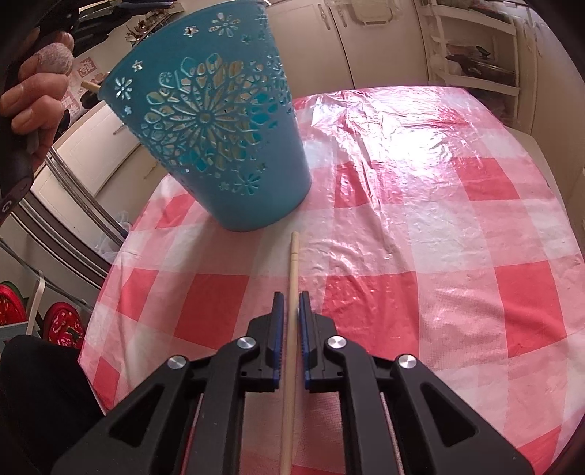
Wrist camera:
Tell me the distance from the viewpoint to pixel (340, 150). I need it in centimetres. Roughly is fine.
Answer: 21 centimetres
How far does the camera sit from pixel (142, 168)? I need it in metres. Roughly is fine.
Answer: 1.02 metres
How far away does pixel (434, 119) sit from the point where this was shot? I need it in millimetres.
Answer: 195 millimetres
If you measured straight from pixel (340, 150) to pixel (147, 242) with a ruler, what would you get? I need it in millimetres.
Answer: 245 millimetres
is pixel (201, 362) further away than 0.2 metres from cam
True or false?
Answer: False
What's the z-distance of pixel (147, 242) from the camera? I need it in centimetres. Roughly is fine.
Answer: 23 centimetres
